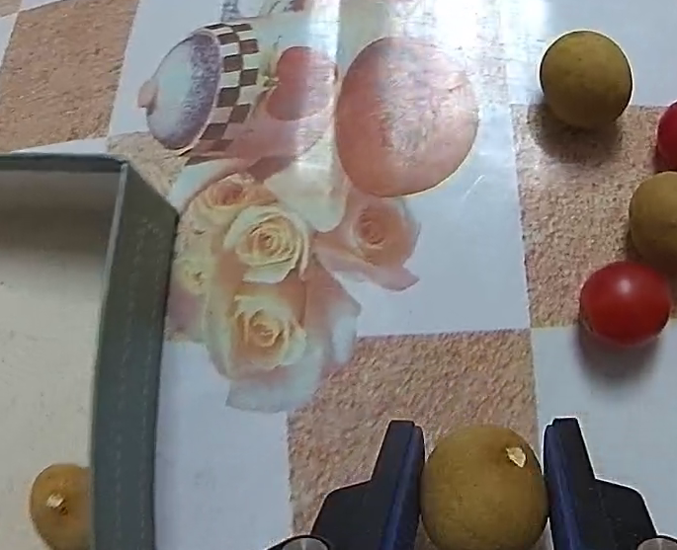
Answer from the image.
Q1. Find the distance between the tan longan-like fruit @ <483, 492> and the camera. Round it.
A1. 10 cm

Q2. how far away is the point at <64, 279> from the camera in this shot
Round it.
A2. 17 cm

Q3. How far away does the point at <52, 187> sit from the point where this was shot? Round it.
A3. 16 cm

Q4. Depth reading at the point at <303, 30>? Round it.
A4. 18 cm

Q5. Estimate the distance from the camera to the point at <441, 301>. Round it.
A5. 16 cm

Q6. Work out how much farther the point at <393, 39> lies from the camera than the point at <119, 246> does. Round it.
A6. 4 cm

